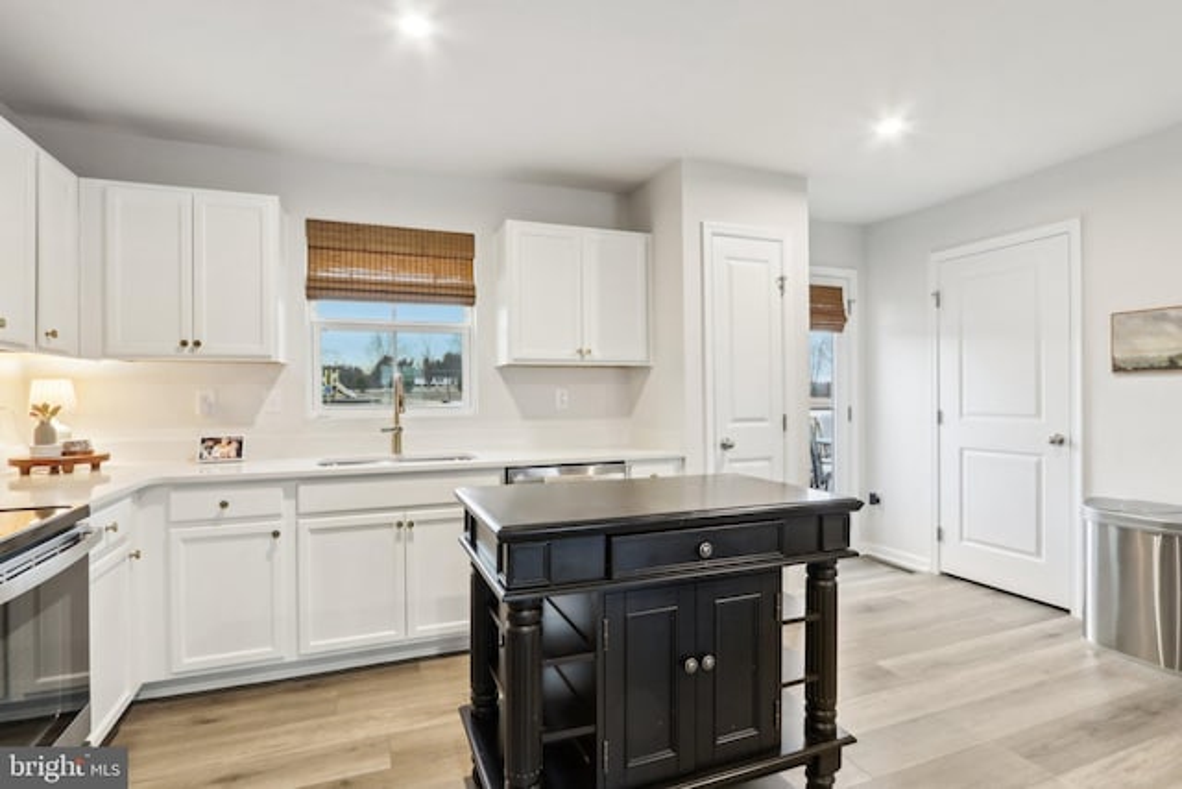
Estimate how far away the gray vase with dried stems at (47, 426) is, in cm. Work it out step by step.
Edges: (44, 402), (42, 448)
Physical size ≈ 19.5 cm
Size in the image = √((44 − 42)² + (448 − 402)²) = 46 px
Focal length ≈ 630 px
Distance from the camera = focal length × physical size ÷ size in the image = 630 × 19.5 ÷ 46 = 267.1 cm
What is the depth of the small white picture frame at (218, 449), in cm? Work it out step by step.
Edges: (198, 449), (243, 448)
Physical size ≈ 22.5 cm
Size in the image = √((243 − 198)² + (449 − 448)²) = 45 px
Distance from the camera = focal length × physical size ÷ size in the image = 630 × 22.5 ÷ 45 = 315.0 cm
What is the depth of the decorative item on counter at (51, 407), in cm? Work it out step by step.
Edges: (52, 377), (52, 445)
Physical size ≈ 30.0 cm
Size in the image = 445 − 377 = 68 px
Distance from the camera = focal length × physical size ÷ size in the image = 630 × 30.0 ÷ 68 = 277.9 cm
